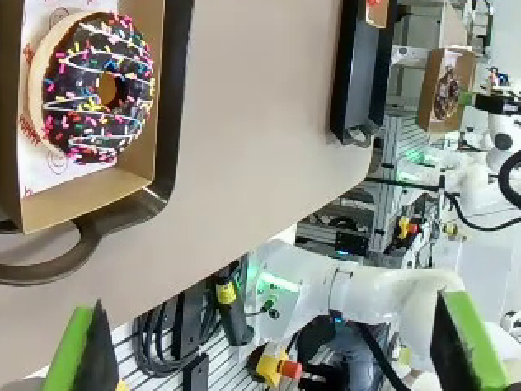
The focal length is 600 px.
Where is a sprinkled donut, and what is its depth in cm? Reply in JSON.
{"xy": [88, 45], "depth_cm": 33.0}
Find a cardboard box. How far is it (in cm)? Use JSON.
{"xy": [70, 200], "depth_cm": 35.4}
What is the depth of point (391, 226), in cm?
276.7
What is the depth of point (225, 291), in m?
0.948
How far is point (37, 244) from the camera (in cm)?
35.8
